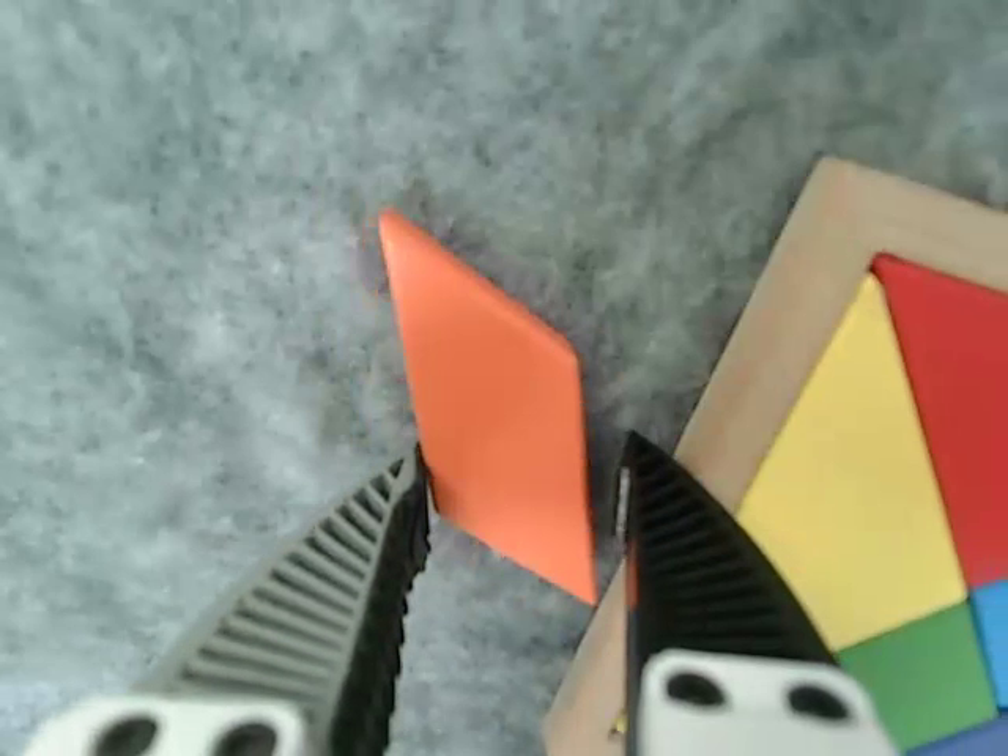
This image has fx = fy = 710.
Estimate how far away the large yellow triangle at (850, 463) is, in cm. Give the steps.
Actual size ≈ 2.8 cm
Edge pixels: (747, 493), (923, 443)
Apparent size = √((923 − 747)² + (493 − 443)²) = 183 px
Depth = focal length × actual size / apparent size = 710 × 2.8 / 183 = 10.9 cm
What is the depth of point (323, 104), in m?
0.10
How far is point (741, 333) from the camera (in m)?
0.11
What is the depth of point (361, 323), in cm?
10.8
